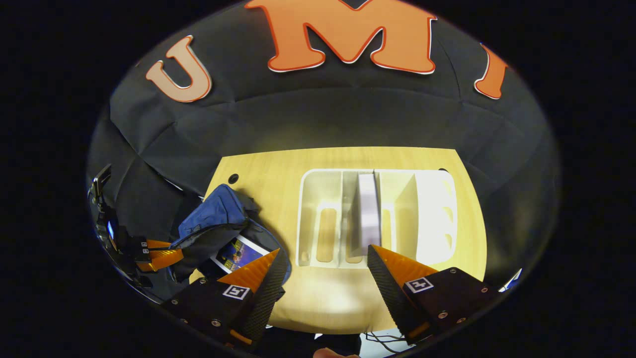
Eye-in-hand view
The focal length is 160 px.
Tell me how far it is between the spot at (352, 295) and the spot at (397, 216). In centimeters, please.
The segment joining the spot at (352, 295) and the spot at (397, 216) has a length of 28.9 centimetres.

what is distance of the spot at (240, 99) to the camera
In centimeters, please.
The camera is separated from the spot at (240, 99) by 34.4 centimetres.

what depth is the spot at (407, 163) at
In centimeters, please.
The spot at (407, 163) is at a depth of 52.6 centimetres.

Check if the spot at (383, 78) is closer to camera than the spot at (325, 188). Yes or no?
yes

Give the depth of the spot at (397, 216) relative to the camera. In centimeters, please.
The distance from the camera to the spot at (397, 216) comes out to 41.9 centimetres.

